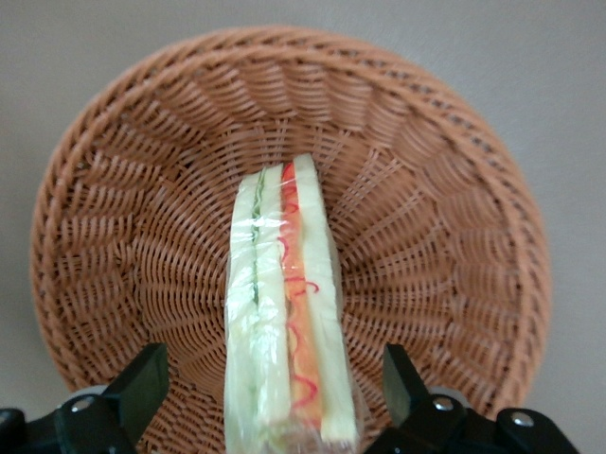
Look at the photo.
**Question:** Gripper needs to face the round woven wicker basket seen at (x=454, y=237). What's the shift across and up/down? No need to be exact. Tell me briefly.
**Answer:** Move the gripper 10 centimetres right and 4 centimetres up.

**Question:** If we only count the gripper's forward direction, how far is the round woven wicker basket seen at (x=454, y=237) from the fingertips? No need to be exact. Tell me briefly.
**Answer:** 6 centimetres from the fingertips.

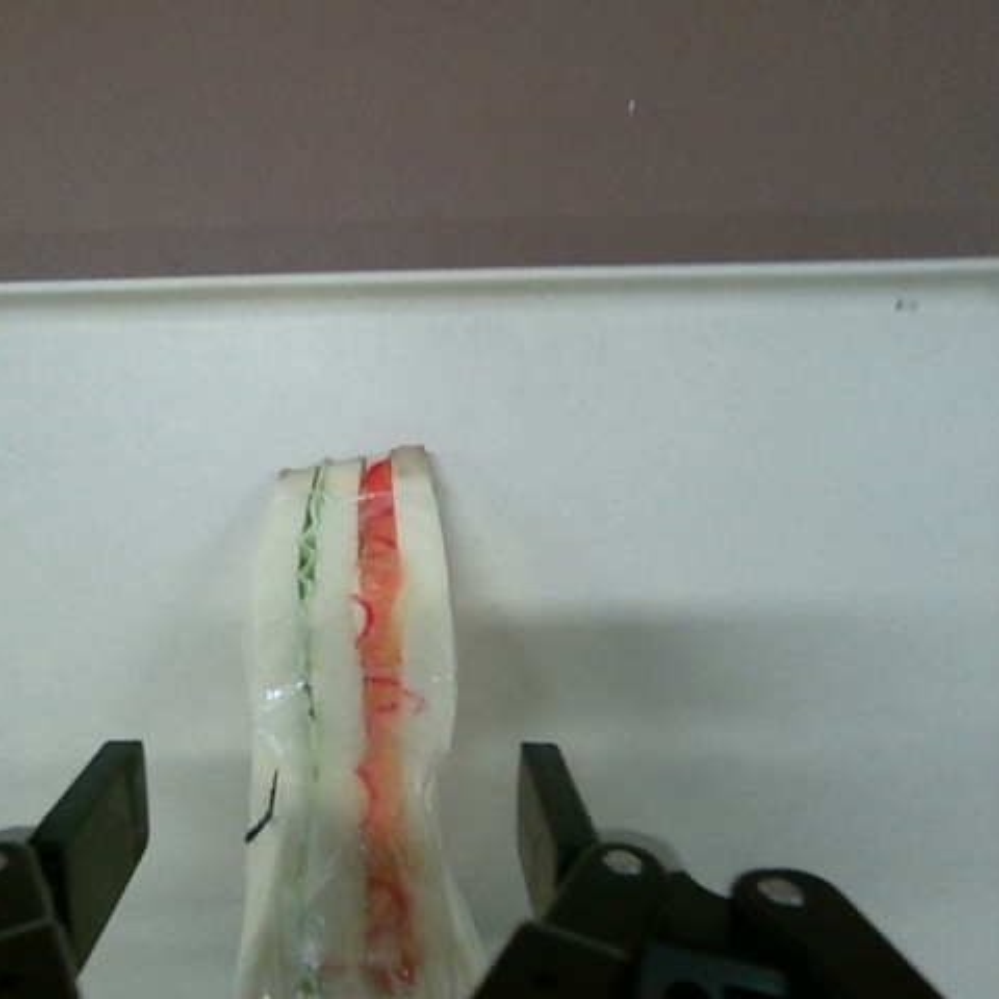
**Question:** Gripper needs to face the tray seen at (x=766, y=542). What's the shift across and up/down? No need to be exact. Tell me briefly.
**Answer:** Move the gripper 13 centimetres right and 3 centimetres up.

**Question:** If we only count the gripper's forward direction, how far is the tray seen at (x=766, y=542) from the fingertips? No need to be exact. Tell me briefly.
**Answer:** 9 centimetres from the fingertips.

